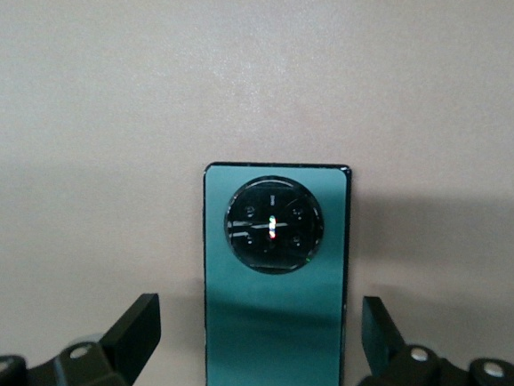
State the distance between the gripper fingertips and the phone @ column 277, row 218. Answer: 4.2 cm from the fingertips.
